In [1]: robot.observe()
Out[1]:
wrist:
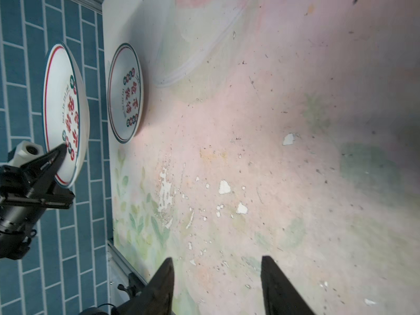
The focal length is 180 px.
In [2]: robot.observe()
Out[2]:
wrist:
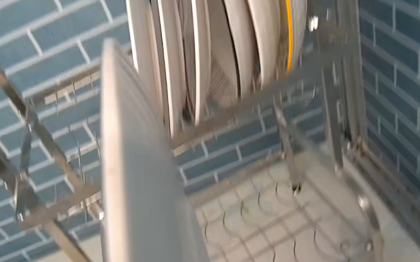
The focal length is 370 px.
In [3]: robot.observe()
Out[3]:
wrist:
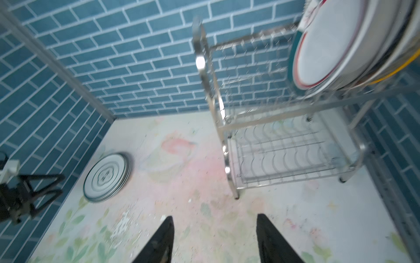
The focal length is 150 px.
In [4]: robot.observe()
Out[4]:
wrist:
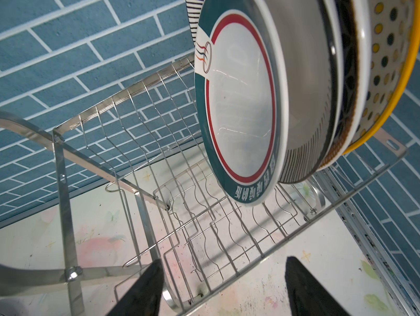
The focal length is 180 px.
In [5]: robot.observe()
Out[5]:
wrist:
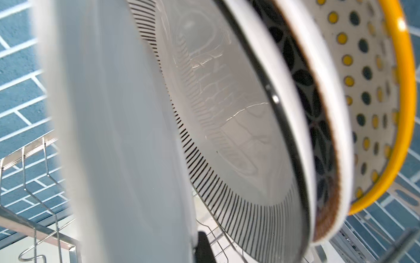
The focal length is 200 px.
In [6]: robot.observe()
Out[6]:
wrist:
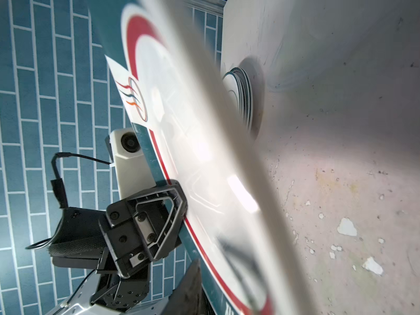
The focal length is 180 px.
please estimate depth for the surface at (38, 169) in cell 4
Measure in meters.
0.528 m
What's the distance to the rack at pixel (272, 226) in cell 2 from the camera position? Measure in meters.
0.619 m
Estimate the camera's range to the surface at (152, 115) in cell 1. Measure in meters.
0.366 m
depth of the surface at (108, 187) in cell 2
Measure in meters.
0.071 m
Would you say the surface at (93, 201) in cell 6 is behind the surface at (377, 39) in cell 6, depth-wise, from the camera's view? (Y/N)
Y
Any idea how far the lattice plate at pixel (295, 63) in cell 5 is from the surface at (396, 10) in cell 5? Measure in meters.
0.035 m
